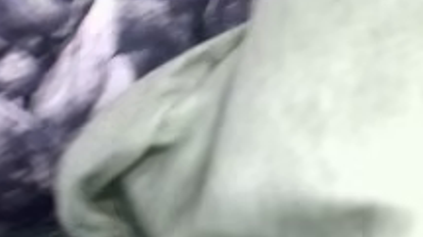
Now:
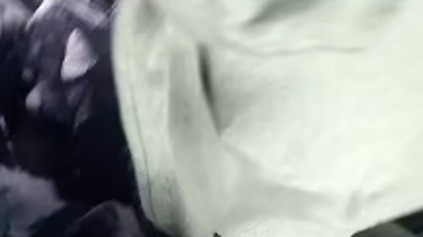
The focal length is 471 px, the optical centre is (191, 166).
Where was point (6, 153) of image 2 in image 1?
out of view
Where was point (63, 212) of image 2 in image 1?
out of view
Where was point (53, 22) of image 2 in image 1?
out of view
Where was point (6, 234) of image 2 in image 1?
out of view
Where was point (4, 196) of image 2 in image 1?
out of view
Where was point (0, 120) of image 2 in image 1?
out of view
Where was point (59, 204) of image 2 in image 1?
out of view
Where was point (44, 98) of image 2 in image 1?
out of view
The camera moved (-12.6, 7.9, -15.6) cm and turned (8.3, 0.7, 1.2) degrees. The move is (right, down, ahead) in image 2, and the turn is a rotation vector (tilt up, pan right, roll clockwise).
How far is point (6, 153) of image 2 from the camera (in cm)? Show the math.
In image 1: out of view, so can't triangulate
Depth by eye ≈ 21.8 cm
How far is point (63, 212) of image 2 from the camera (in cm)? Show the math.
In image 1: out of view, so can't triangulate
Depth by eye ≈ 25.0 cm
